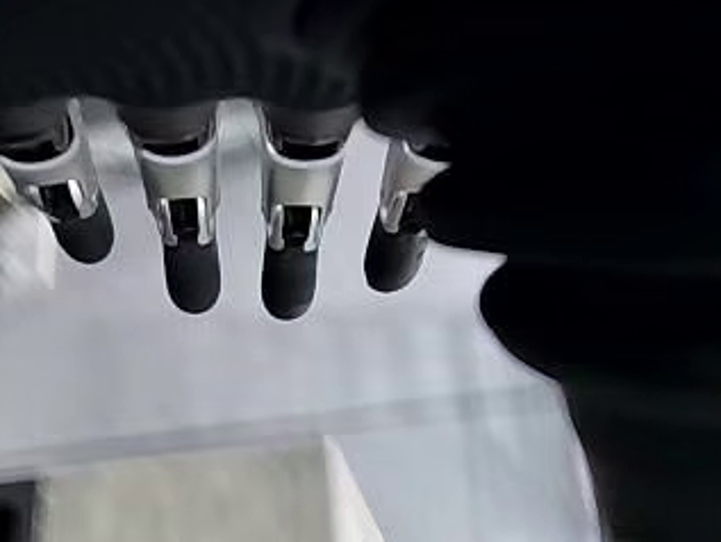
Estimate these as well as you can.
Measured from the camera, the point at (203,306) is 17.1 centimeters away.
The real-world distance between the point at (203,306) and the point at (474,440) is approximately 67.1 centimeters.
Comparing the point at (292,363) and the point at (324,502), the more distant object is the point at (292,363).
As far as I can tell, the point at (153,39) is 7.1 centimeters from the camera.
Between the point at (474,440) and the point at (403,274), the object deeper in the scene is the point at (474,440).
